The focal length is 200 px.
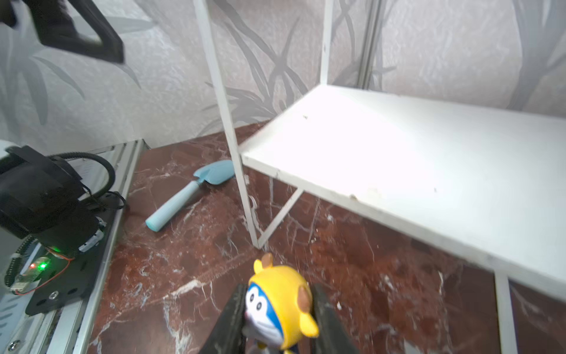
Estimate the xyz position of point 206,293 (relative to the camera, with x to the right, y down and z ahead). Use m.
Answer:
(-0.091, 0.141, 0.262)

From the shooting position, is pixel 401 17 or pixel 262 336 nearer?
pixel 262 336

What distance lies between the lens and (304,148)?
0.625ft

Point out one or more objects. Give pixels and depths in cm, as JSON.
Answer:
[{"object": "teal shovel", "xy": [189, 191], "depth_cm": 37.4}, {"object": "yellow-headed toy", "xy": [281, 303], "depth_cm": 7.5}]

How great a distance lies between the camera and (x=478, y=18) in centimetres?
39.2

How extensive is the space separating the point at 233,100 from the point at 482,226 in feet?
1.966

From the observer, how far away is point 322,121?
22.6cm

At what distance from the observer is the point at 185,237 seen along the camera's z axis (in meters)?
0.328

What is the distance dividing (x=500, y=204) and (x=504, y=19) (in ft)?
1.494

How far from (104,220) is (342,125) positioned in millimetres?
417

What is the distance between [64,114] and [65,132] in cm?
4.6

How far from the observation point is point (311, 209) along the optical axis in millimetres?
349

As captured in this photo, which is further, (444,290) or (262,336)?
(444,290)

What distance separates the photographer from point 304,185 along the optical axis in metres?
0.163

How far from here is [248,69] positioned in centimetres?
56.9

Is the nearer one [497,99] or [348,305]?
[348,305]

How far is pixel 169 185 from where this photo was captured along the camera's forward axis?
0.424 meters

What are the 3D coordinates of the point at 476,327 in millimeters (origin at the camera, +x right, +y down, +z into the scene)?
(218, 151, 215)
